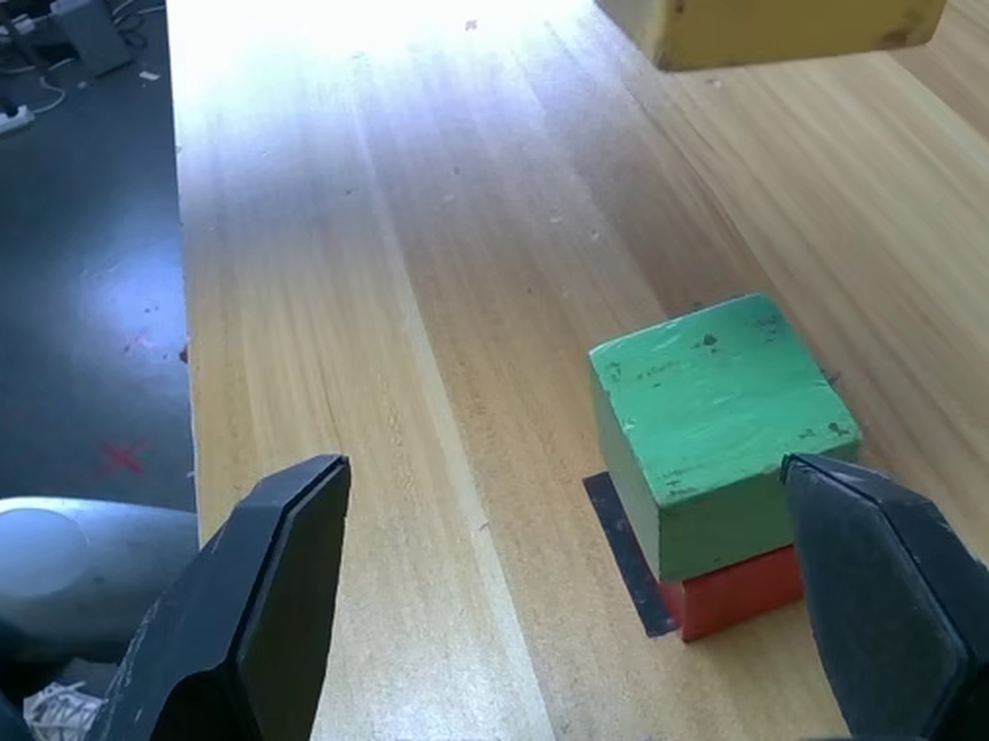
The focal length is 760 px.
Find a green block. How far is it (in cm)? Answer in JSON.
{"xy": [704, 396], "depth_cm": 15.3}
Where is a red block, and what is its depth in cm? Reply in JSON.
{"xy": [704, 604], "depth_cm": 18.6}
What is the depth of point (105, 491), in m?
1.35
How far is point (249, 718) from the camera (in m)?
0.09
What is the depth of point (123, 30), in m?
2.41
